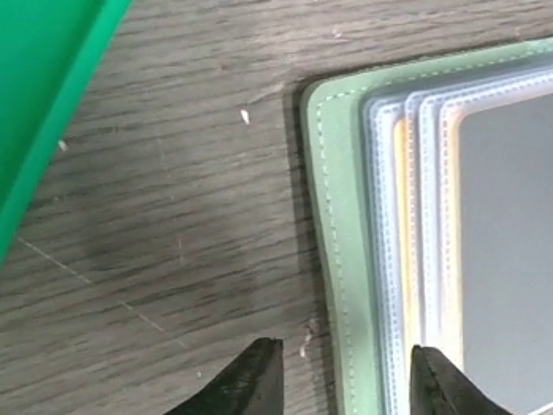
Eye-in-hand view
The distance between the lens and the card holder near <336, 255> is 15 cm.
From the lens, the spot at <84, 95> is about 13 cm away.
Of the pair the spot at <183, 10> and the credit cards near <531, 241>, the one farther out is the credit cards near <531, 241>.
